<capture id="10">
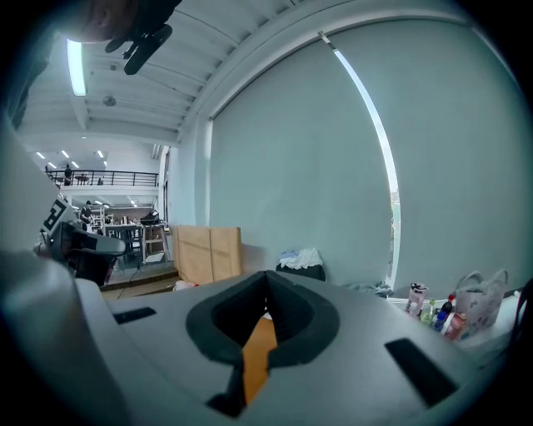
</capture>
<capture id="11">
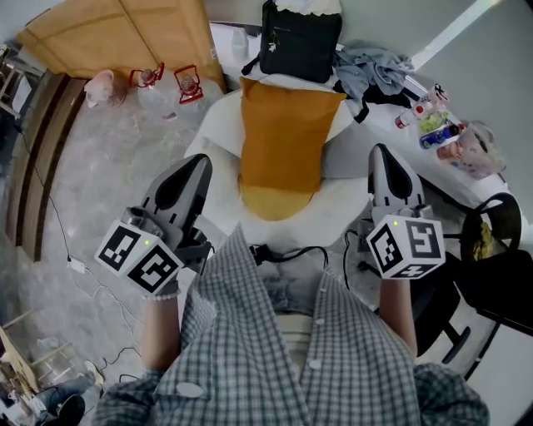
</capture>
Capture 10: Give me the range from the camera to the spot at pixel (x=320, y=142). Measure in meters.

about 0.693 meters

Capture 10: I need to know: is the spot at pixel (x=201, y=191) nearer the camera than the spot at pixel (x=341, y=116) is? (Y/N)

N

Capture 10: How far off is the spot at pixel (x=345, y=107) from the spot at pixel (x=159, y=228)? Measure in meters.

about 3.209 meters

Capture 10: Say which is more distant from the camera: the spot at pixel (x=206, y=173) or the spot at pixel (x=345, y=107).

the spot at pixel (x=206, y=173)

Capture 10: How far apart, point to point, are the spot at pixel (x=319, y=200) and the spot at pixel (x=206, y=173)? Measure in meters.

about 1.432 meters

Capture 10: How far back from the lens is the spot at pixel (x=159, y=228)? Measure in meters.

about 2.112 meters

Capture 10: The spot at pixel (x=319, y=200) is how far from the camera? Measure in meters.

about 0.727 meters

